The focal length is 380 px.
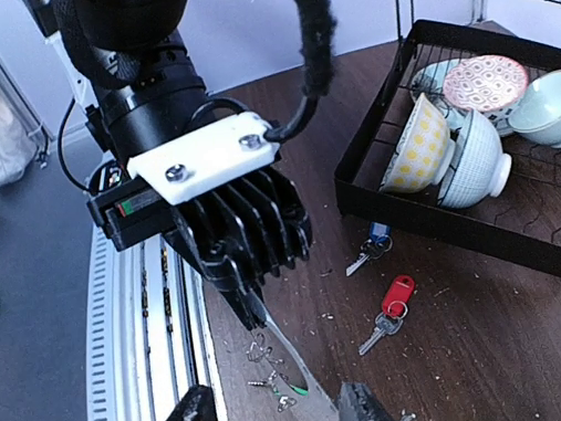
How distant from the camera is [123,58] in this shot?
155mm

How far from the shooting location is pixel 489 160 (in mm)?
322

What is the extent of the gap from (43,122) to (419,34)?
2.485ft

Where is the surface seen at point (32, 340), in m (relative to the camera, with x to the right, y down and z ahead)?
(-0.327, 0.176, 0.404)

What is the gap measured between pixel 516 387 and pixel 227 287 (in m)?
0.324

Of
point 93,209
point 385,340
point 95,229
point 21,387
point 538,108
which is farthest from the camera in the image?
point 95,229

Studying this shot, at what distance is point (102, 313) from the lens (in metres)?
0.414

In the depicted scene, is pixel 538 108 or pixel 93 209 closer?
pixel 93 209

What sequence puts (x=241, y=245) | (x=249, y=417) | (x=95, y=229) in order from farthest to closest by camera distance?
(x=95, y=229)
(x=249, y=417)
(x=241, y=245)

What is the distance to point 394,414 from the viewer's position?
29.3 centimetres

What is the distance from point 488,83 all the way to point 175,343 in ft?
1.625

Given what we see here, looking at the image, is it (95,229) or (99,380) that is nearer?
(99,380)

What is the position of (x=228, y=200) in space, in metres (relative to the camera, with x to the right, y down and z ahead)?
(-0.015, -0.003, 0.110)

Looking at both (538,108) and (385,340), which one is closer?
(385,340)

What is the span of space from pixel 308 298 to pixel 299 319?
25mm

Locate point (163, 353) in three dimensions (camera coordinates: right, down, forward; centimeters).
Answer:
(-12.5, 15.4, 37.2)

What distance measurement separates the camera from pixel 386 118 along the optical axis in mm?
514

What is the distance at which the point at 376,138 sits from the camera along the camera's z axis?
48.1cm

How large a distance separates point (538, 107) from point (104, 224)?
0.504 metres

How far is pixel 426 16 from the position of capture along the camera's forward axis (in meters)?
0.714

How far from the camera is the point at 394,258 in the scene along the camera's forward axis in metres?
0.391

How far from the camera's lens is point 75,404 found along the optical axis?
34.3cm

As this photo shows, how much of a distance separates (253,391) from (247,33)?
607mm
